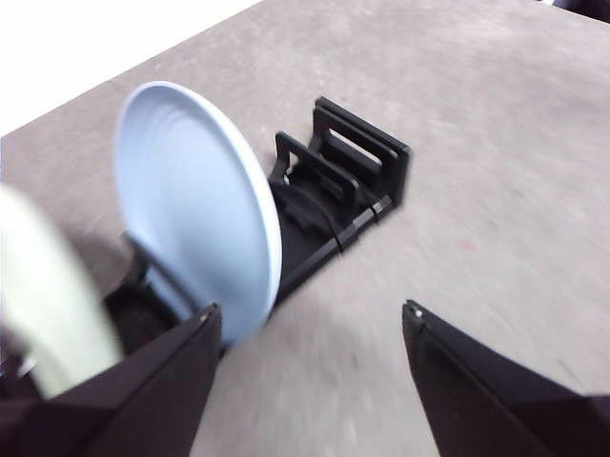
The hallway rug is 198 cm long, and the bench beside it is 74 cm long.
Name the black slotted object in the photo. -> A dish rack
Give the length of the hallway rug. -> 198 cm
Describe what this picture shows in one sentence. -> A light blue plate stands in a black dish rack on a grey surface, with a pale, blurry dish at the left and dark gripper fingers at the bottom.
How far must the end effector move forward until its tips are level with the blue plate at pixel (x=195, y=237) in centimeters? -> Approx. 20.5 centimetres.
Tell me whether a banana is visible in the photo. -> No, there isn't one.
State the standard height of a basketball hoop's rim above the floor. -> 10 feet (about 3.05 m)
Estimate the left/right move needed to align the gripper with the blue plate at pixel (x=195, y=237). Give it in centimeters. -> 9.2 centimetres to the left.
